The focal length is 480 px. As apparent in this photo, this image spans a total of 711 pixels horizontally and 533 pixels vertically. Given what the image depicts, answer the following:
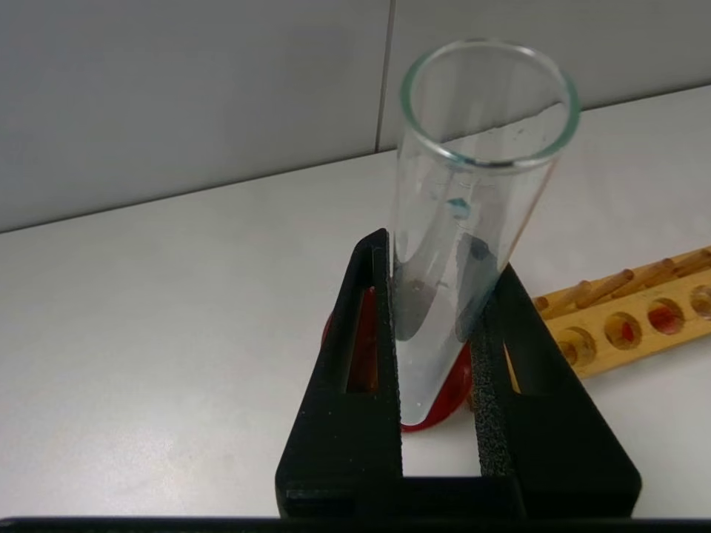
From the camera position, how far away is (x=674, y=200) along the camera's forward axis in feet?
1.278

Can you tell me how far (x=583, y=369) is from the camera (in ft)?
0.814

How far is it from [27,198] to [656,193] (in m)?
0.489

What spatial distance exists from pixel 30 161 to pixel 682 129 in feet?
1.709

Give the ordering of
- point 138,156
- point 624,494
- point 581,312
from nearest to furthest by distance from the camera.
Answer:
point 624,494, point 581,312, point 138,156

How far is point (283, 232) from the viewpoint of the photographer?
37.3 cm

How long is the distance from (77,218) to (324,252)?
0.192 metres

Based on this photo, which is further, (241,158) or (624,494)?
(241,158)

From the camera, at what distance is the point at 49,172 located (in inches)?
12.79

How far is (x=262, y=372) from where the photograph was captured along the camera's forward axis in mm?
334

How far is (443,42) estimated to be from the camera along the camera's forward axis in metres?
0.306

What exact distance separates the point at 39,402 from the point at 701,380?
46.2 centimetres

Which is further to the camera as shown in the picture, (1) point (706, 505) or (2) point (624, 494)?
(1) point (706, 505)

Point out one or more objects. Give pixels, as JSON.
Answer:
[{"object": "blue tube", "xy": [466, 221]}]

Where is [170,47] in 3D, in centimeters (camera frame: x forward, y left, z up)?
(26.0, 9.9, 11.8)

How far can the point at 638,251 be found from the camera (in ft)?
1.218

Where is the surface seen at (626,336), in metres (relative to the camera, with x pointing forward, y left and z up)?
(0.262, -0.154, -0.040)

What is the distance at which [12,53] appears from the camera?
9.59 inches
